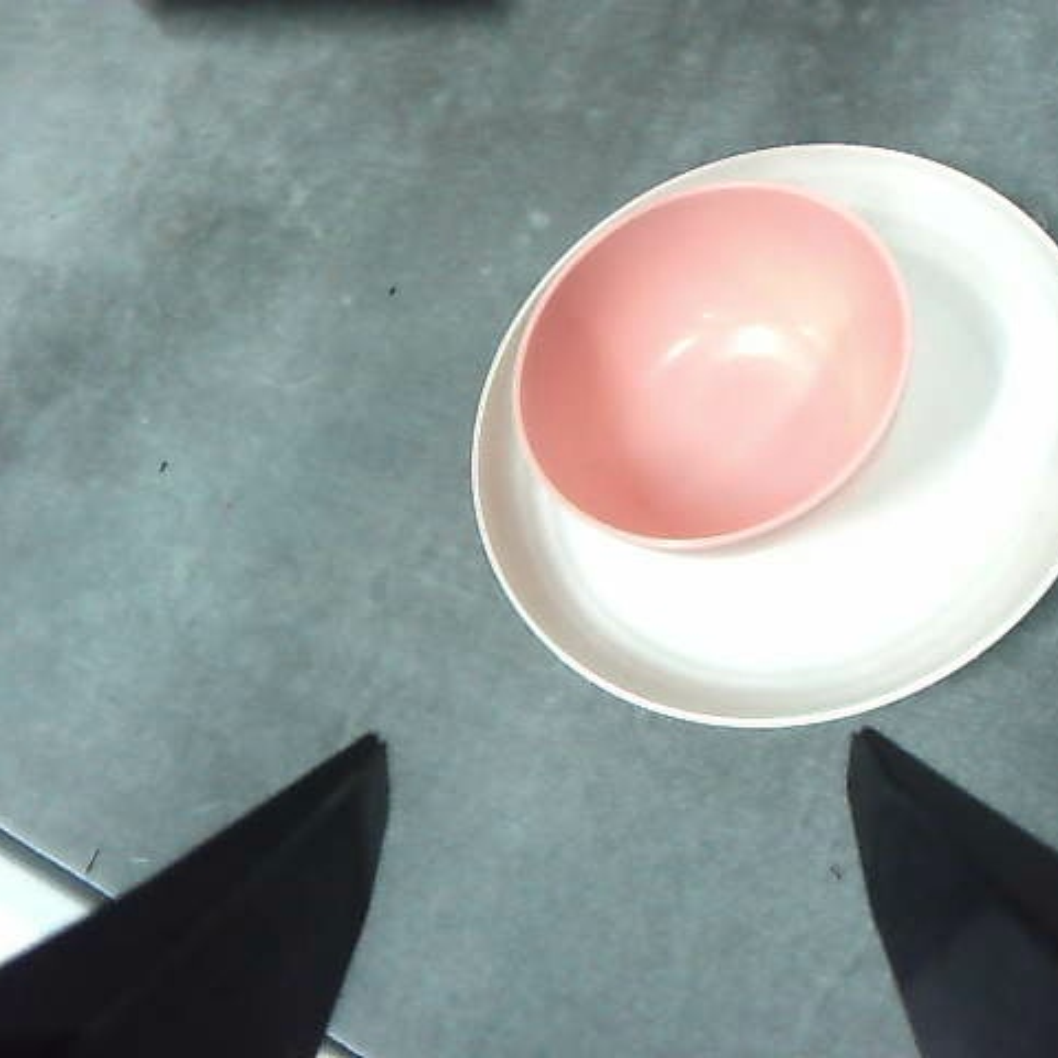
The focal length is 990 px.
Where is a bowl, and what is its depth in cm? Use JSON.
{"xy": [713, 364], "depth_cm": 35.3}
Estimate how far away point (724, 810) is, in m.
0.30
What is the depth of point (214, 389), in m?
0.42
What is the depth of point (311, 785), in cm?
10.6
